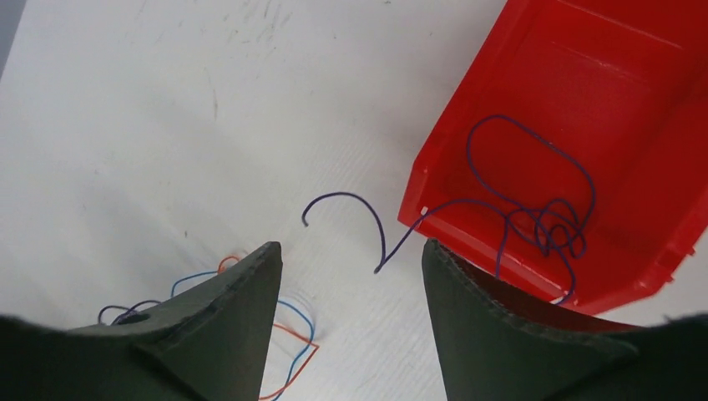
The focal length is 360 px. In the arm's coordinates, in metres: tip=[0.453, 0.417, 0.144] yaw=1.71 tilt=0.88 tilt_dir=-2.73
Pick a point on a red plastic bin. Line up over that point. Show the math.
Red plastic bin: pixel (589, 67)
Going straight down, the gripper lands at: (399, 217)
Error right in the picture: about 0.116 m
Error up in the picture: about 0.093 m
Picture right, in the arm's axes = (cos(yaw), sin(yaw)) = (cos(1.71), sin(1.71)) = (-0.139, 0.990)
Picture up, in the arm's axes = (-sin(yaw), cos(yaw)) = (-0.990, -0.139)
Move = error right * picture right + error up * picture up = 0.116 * (-0.139, 0.990) + 0.093 * (-0.990, -0.139) = (-0.108, 0.102) m
Target = tip + move = (0.453, 0.417) + (-0.108, 0.102) = (0.345, 0.519) m
Length of the move = sqrt((-0.108)^2 + 0.102^2) = 0.149 m
Lined up already (within 0.02 m)? 0.149 >= 0.02, so no
